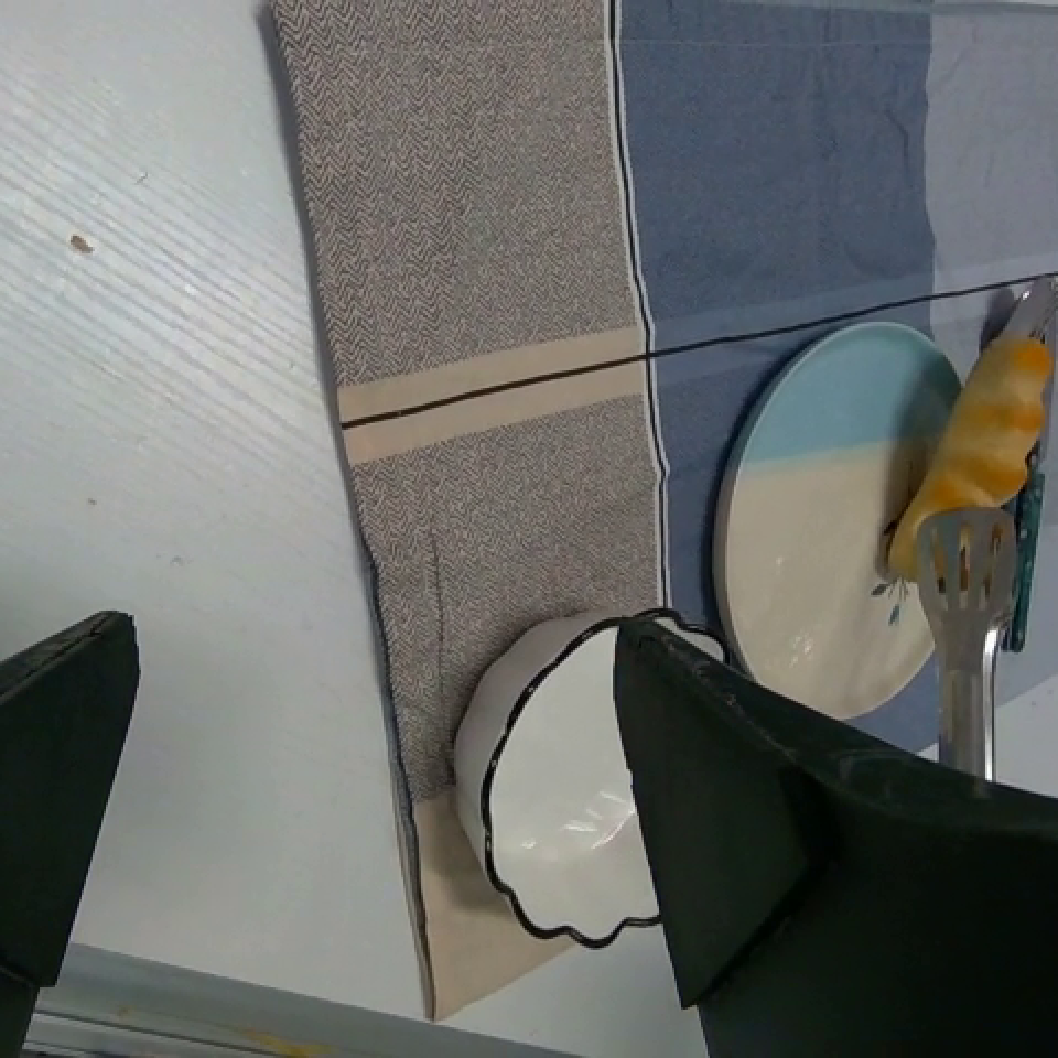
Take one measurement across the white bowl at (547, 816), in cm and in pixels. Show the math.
Real span ≈ 12.4 cm
Edges: (530, 630), (566, 934)
Span in pixels = √((566 - 530)² + (934 - 630)²) = 306 px
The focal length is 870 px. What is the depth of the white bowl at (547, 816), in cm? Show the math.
Distance = focal length × real span / span in pixels = 870 × 12.4 / 306 = 35.3 cm
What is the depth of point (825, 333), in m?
0.425
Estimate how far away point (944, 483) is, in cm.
44.1
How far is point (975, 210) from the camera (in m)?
0.470
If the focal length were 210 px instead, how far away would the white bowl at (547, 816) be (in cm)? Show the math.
Distance = focal length × real span / span in pixels = 210 × 12.4 / 306 = 8.5 cm
